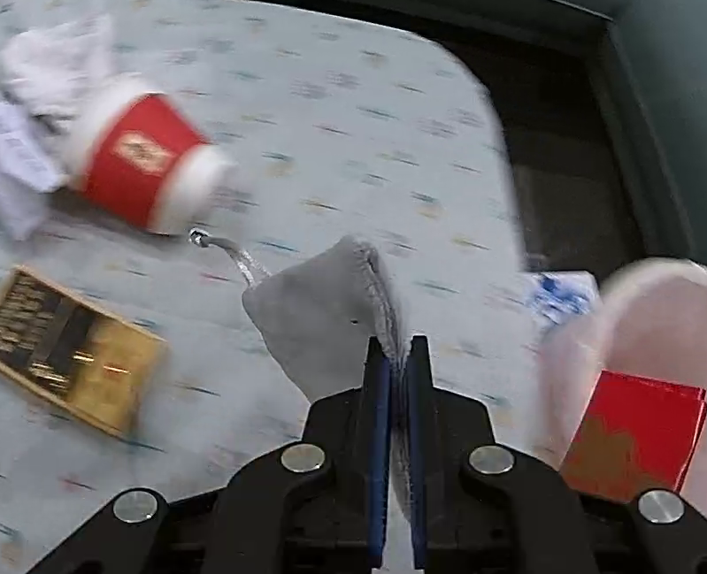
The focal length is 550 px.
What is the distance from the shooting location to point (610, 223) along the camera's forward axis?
100.9 cm

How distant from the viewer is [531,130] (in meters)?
1.06

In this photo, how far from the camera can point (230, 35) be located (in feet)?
1.22

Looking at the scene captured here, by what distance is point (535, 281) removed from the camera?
0.64m

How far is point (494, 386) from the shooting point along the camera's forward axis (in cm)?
30.6

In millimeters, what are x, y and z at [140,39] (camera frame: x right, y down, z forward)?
(-161, -176, 349)

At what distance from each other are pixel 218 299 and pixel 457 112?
23.1 centimetres

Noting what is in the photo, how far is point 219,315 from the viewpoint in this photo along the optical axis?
285mm

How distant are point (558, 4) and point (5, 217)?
0.86 m

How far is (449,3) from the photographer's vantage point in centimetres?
79.1

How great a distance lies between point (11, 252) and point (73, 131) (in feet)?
0.26

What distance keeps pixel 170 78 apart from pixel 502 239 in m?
0.25

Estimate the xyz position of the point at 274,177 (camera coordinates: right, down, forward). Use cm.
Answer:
(-4.9, -6.7, 32.9)

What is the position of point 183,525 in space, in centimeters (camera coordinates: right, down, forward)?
(-2.7, 3.9, 7.8)

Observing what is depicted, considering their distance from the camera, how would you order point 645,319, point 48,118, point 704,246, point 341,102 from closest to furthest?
1. point 48,118
2. point 341,102
3. point 645,319
4. point 704,246

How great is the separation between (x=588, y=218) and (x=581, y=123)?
266 millimetres

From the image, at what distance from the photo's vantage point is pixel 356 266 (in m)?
0.13

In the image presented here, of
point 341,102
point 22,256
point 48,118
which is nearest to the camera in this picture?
point 22,256

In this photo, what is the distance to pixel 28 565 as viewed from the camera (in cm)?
20.3

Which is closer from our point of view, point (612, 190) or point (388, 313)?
point (388, 313)

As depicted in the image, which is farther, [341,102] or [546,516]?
[341,102]

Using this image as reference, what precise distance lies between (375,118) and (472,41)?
0.90 meters
